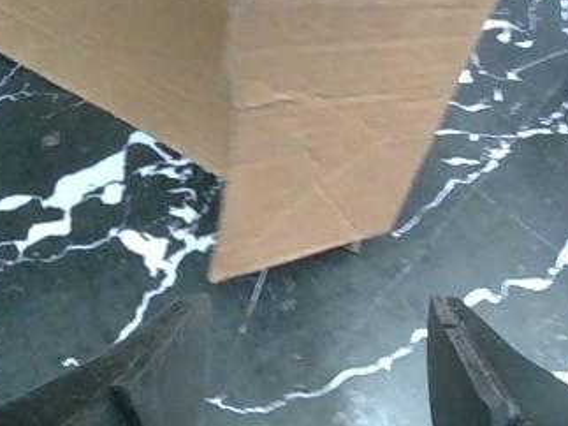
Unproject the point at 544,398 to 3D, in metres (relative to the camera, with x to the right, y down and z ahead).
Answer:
(0.031, 0.022, 0.088)

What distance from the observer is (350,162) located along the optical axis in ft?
0.653

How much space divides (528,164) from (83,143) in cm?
15.8

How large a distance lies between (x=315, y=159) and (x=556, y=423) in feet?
0.389

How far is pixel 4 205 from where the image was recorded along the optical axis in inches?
10.38

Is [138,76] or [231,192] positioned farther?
[138,76]

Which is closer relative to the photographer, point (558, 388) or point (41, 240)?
point (558, 388)

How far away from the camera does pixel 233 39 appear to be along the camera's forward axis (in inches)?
5.95

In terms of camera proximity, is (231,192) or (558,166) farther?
(558,166)

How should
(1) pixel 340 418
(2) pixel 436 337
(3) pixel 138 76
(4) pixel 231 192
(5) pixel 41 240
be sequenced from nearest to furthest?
1. (2) pixel 436 337
2. (4) pixel 231 192
3. (1) pixel 340 418
4. (5) pixel 41 240
5. (3) pixel 138 76

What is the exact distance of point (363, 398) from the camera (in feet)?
0.780

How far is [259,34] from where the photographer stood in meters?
0.152

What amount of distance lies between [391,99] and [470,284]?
9.3cm

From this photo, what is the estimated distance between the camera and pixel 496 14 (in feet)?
0.967

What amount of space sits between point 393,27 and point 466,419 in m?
0.097

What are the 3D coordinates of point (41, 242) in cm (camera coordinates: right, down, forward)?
(-7.9, 1.0, 25.8)

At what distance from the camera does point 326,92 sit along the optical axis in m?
0.173

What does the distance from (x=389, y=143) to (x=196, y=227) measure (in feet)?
0.285

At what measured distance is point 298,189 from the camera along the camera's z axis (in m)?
0.197

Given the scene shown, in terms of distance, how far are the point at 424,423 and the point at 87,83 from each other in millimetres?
166

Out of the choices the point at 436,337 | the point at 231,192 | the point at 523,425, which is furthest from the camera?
the point at 231,192

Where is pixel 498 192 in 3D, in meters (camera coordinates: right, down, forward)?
(0.077, -0.007, 0.266)

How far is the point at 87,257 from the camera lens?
256mm
